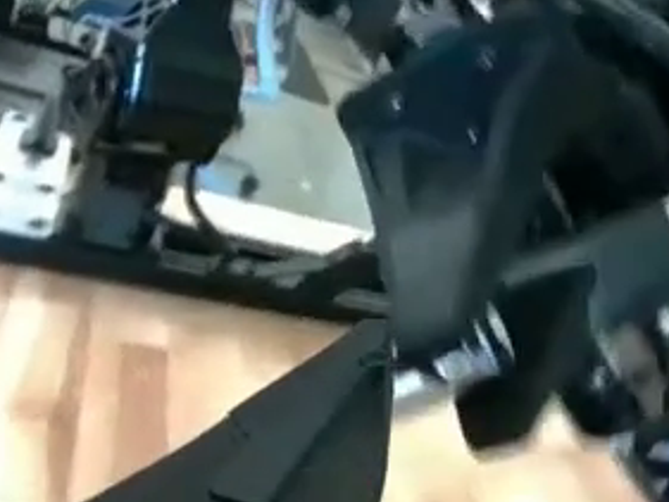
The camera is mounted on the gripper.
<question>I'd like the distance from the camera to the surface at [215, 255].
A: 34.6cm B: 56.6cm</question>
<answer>B: 56.6cm</answer>
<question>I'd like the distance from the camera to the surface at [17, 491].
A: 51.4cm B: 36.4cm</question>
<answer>B: 36.4cm</answer>
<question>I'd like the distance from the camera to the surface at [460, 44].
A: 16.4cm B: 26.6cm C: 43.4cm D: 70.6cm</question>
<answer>A: 16.4cm</answer>
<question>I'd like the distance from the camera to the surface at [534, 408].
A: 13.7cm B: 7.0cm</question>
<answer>A: 13.7cm</answer>
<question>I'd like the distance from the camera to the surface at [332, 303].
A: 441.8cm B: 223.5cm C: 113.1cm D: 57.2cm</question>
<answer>D: 57.2cm</answer>
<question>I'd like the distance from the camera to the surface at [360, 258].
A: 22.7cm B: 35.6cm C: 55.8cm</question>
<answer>C: 55.8cm</answer>
